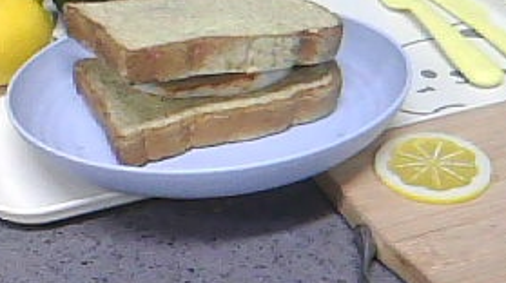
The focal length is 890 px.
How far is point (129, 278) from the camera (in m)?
0.43
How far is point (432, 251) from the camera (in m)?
0.41
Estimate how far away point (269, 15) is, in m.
0.50
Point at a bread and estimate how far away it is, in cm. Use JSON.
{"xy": [169, 37], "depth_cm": 44.9}
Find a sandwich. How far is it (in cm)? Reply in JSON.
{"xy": [189, 71], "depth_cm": 44.9}
